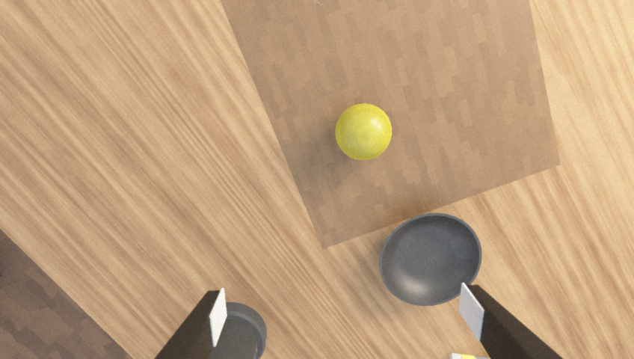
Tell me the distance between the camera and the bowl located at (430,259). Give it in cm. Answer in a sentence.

Relative to the camera, the bowl located at (430,259) sits at a depth of 41.4 cm.

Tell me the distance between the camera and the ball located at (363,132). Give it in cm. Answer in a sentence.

Relative to the camera, the ball located at (363,132) sits at a depth of 32.0 cm.

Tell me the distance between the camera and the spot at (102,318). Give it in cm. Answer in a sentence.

Relative to the camera, the spot at (102,318) sits at a depth of 43.1 cm.

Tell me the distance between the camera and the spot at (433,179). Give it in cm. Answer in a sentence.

Relative to the camera, the spot at (433,179) sits at a depth of 39.2 cm.

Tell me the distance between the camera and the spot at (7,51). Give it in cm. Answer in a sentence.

Relative to the camera, the spot at (7,51) sits at a depth of 34.7 cm.

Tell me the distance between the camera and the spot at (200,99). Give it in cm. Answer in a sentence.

Relative to the camera, the spot at (200,99) sits at a depth of 36.4 cm.

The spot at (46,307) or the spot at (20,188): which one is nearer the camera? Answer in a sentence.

Comparing the spot at (46,307) with the spot at (20,188), the nearer to the camera is the spot at (20,188).

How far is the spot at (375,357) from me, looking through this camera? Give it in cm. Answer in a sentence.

Relative to the camera, the spot at (375,357) sits at a depth of 45.6 cm.

